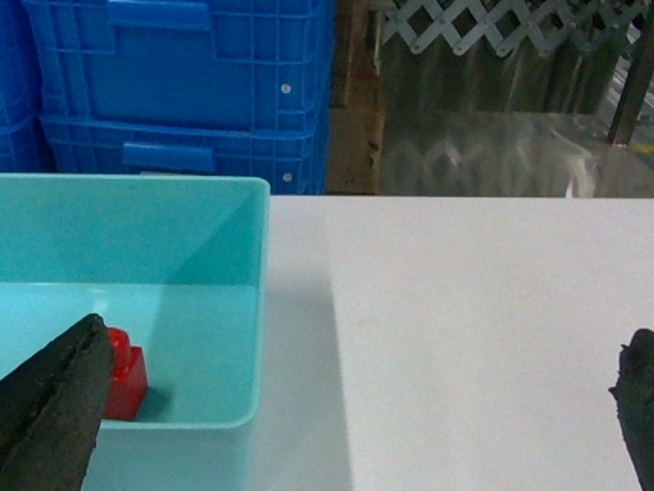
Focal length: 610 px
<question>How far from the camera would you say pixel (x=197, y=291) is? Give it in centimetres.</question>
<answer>50.9 centimetres.</answer>
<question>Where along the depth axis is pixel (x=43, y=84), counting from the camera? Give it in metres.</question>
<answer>I'd say 0.662 metres.</answer>
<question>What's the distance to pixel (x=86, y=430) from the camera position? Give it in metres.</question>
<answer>Approximately 0.090 metres.</answer>
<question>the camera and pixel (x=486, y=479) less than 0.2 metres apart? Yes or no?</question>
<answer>No</answer>
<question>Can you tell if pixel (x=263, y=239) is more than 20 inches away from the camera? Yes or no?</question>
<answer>No</answer>
